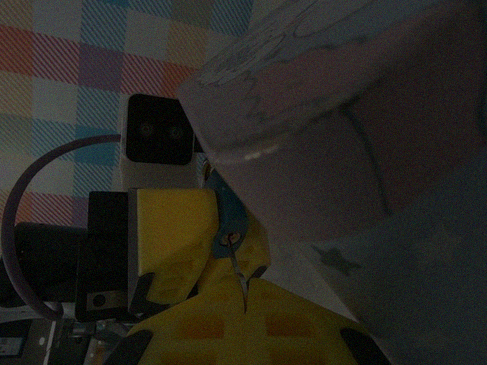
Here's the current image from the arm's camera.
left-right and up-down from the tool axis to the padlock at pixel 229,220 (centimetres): left 0.5 and up 1.6
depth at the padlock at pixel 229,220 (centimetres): 10.1
